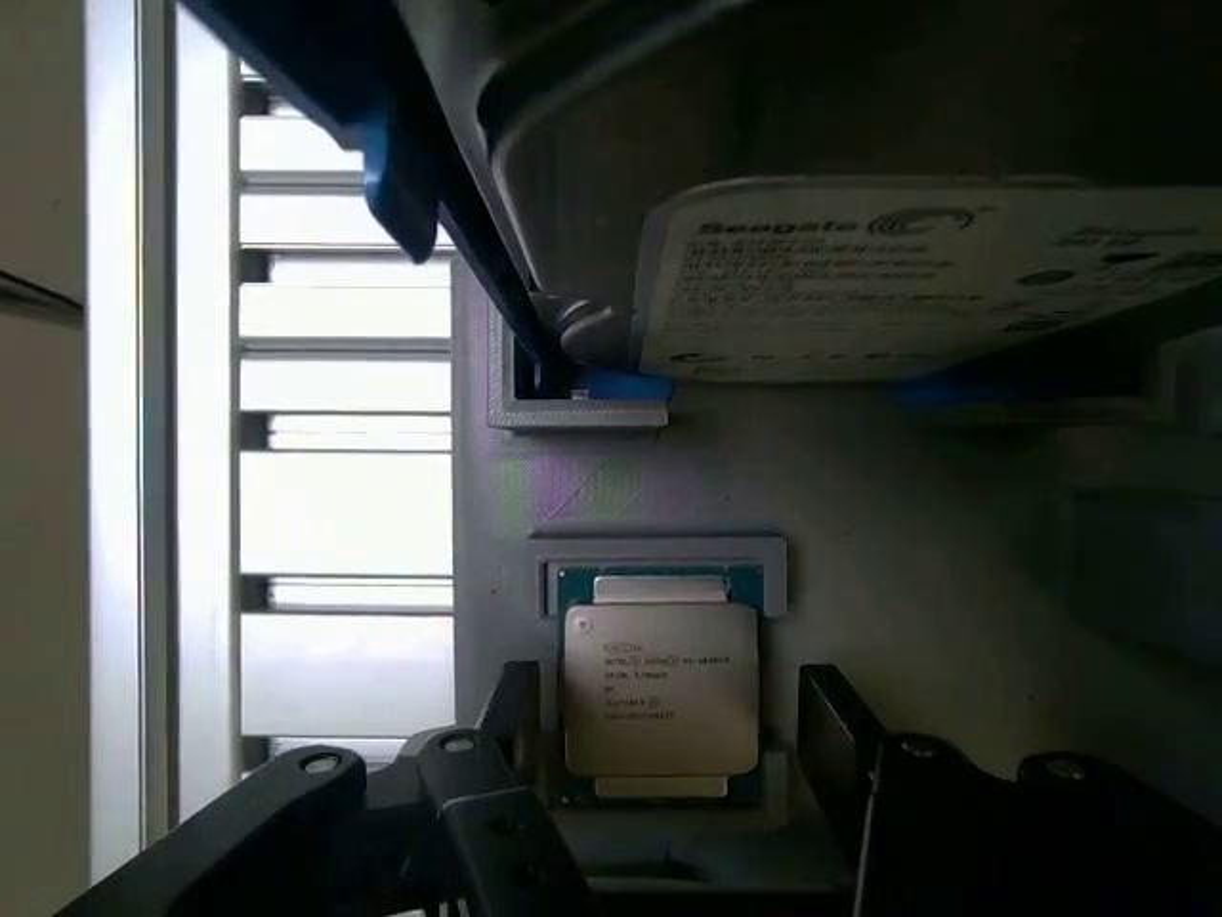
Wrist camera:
Pushing the grey holder at <774, 575> to the hard drive at <898, 277> moves it, in depth from the camera, closer
From the camera's view, relative to the cpu at <659, 688>, the hard drive at <898, 277> is on the right.
With the cpu at <659, 688> as reference, camera depth of the hard drive at <898, 277>: closer.
Along the image's vertical axis, the hard drive at <898, 277> is displaced from the grey holder at <774, 575> in this direction: up.
The vertical direction in the picture that takes the hard drive at <898, 277> to the cpu at <659, 688> is down.
